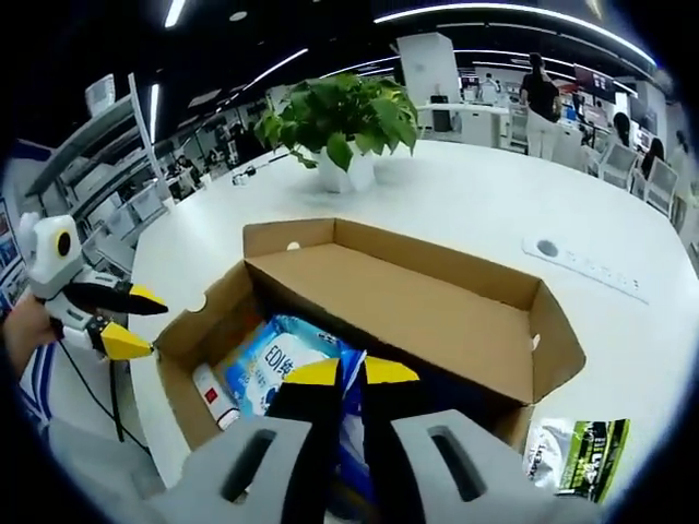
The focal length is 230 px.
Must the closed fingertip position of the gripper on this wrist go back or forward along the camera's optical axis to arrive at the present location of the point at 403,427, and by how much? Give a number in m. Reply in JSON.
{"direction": "back", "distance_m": 0.077}

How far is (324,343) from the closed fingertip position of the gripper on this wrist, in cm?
4.6

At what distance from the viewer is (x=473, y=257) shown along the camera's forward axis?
9.00 inches

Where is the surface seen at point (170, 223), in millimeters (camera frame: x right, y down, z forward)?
(-845, -163, 833)

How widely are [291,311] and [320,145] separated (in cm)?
35.8

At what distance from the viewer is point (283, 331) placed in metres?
0.199

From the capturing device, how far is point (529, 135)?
1610mm

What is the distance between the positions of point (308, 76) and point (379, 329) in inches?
263.10

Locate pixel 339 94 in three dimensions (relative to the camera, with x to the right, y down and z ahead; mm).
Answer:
(-22, -309, 355)

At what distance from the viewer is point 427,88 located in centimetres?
389.6

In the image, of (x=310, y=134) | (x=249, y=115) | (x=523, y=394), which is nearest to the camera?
(x=523, y=394)

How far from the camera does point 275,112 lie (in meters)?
0.420

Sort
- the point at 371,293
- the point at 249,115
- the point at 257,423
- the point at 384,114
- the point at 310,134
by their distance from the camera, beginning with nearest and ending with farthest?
the point at 257,423 < the point at 371,293 < the point at 384,114 < the point at 310,134 < the point at 249,115

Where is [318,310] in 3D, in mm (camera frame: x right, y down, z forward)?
(-25, 41, 174)

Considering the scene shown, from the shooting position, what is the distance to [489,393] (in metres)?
0.095

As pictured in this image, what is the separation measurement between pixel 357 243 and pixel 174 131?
22.115ft

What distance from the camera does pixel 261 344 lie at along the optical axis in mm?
199

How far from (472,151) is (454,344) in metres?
0.766

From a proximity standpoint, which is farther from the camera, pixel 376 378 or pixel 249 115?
pixel 249 115

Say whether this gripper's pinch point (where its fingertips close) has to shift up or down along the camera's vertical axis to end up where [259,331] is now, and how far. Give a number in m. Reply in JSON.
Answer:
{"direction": "down", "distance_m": 0.039}

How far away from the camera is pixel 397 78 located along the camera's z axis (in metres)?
4.162

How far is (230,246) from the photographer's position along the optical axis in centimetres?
47.2

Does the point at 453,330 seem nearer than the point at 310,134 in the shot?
Yes

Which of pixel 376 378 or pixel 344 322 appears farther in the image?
pixel 344 322

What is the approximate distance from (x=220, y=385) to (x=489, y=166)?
75.6cm

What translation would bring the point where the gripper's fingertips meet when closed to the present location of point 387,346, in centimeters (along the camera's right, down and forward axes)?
(1.2, 0.0, 0.8)

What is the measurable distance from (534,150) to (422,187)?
2.317 meters
